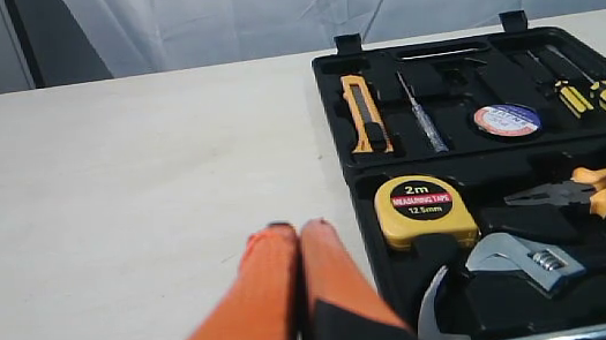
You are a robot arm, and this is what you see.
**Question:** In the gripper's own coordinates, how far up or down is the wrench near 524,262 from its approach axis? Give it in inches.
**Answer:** Go 5.1 in down.

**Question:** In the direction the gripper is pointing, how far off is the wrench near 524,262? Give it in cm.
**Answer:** About 18.6 cm, forward only.

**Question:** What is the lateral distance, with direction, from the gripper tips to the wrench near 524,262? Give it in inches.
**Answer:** Maybe 5.4 in right.

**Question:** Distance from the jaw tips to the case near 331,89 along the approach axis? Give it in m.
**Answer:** 0.430 m forward.

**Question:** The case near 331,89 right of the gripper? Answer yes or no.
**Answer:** yes

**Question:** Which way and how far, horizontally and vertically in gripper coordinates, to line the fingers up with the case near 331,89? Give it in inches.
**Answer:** It's 1.5 in right and 3.9 in down in the gripper's frame.

